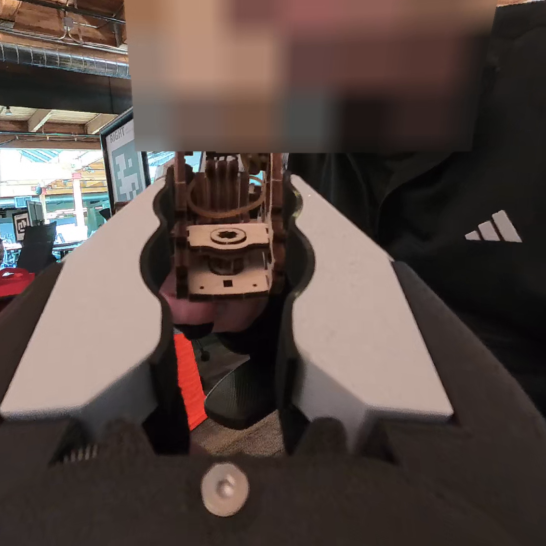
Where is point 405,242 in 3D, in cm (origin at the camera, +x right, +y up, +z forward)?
(11.3, 3.4, 36.1)

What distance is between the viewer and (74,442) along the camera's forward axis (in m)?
0.06

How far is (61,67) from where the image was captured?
3.41 metres

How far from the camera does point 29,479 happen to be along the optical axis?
0.167 ft

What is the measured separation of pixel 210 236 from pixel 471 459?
3.89 inches

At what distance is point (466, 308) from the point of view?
33.2 cm

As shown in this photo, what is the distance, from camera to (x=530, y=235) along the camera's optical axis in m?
0.29

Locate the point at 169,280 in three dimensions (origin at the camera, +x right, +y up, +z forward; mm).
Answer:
(-69, -2, 245)

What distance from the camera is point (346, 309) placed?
0.275ft

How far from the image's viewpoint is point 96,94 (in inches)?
162.42

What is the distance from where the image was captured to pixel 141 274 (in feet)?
0.28

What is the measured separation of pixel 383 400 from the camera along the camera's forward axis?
7.0 centimetres

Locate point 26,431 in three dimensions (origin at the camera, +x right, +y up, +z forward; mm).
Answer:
(-38, -23, 59)
